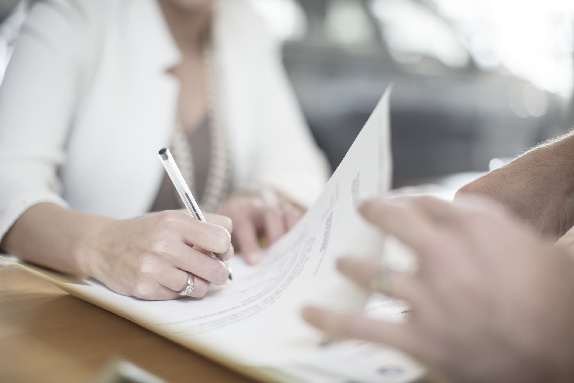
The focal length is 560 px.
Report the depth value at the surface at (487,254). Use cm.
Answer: 32.6 centimetres
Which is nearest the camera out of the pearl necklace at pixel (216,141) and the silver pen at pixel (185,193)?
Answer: the silver pen
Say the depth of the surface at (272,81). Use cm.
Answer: 104.2 centimetres
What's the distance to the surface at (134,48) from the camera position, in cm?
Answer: 79.8 centimetres
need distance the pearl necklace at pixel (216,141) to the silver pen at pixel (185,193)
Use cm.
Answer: 45.4 centimetres
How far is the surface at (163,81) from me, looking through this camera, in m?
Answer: 0.806 metres
